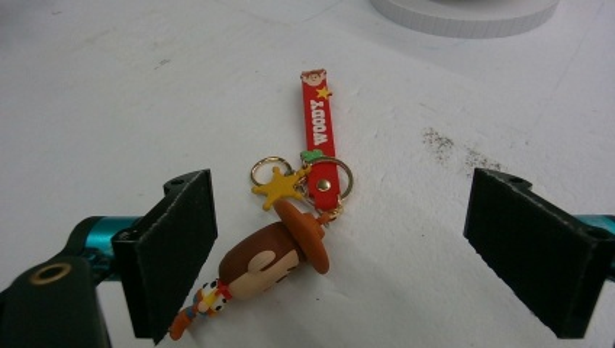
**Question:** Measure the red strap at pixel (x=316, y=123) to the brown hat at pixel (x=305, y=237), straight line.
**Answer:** roughly 87 millimeters

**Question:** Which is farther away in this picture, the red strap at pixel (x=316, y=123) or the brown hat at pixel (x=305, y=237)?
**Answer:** the red strap

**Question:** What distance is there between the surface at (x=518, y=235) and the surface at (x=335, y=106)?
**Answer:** roughly 151 millimeters

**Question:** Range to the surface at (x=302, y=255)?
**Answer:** roughly 128 millimeters

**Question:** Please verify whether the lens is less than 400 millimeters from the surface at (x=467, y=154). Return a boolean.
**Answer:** true

